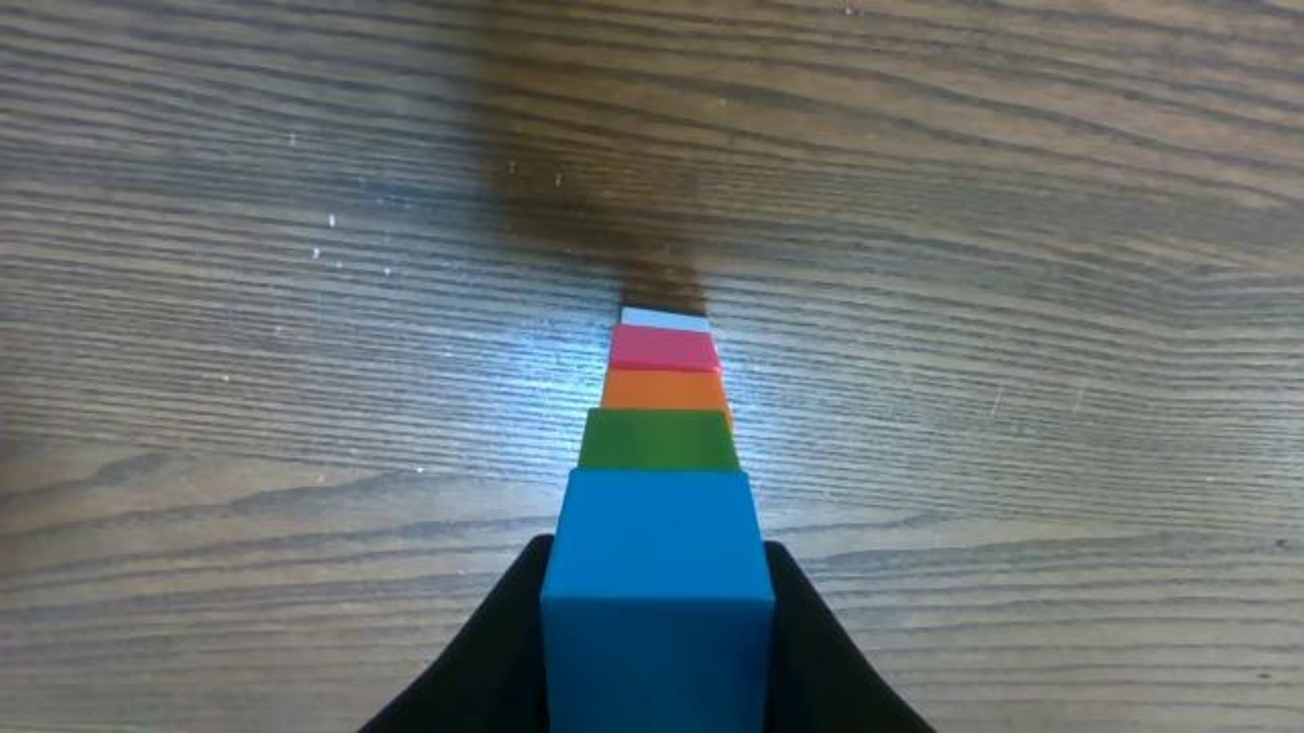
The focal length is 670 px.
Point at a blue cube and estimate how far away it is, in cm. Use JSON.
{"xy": [659, 593], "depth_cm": 7.3}
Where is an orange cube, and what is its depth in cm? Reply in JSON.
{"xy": [685, 385], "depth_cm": 13.9}
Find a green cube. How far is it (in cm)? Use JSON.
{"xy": [636, 438], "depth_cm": 10.1}
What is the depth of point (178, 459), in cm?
21.3
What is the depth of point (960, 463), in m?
0.218
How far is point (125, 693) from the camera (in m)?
0.245
